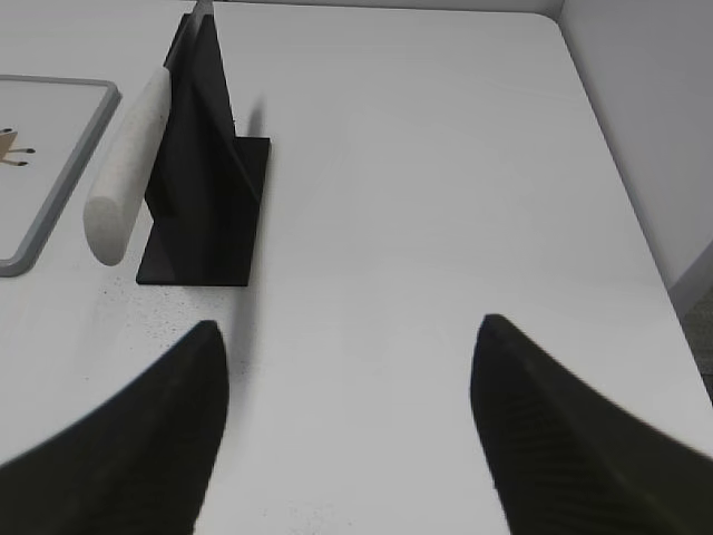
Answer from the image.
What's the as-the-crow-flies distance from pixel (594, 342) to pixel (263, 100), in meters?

0.357 m

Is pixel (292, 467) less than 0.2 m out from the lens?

no

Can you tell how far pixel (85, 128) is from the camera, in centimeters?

48.5 cm

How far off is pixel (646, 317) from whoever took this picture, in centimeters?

38.9 cm

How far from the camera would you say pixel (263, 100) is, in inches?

20.6 in

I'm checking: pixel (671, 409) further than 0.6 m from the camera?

no

